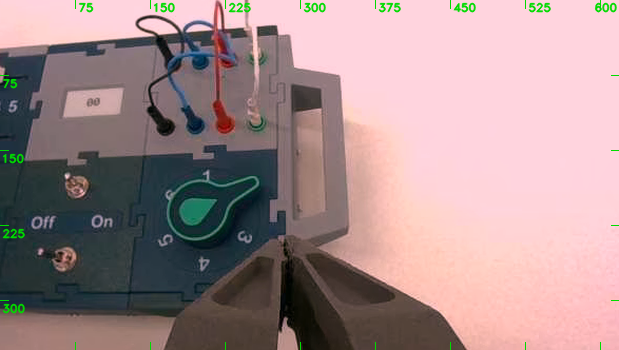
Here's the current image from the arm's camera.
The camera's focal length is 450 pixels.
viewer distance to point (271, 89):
34 cm
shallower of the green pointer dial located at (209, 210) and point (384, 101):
The green pointer dial located at (209, 210)
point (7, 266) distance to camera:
30 cm
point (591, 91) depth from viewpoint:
39 cm
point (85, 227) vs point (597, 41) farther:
Point (597, 41)
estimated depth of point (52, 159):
32 cm
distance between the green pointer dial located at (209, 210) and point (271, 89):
11 cm
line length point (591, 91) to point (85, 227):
41 cm
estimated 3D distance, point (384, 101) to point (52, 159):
27 cm
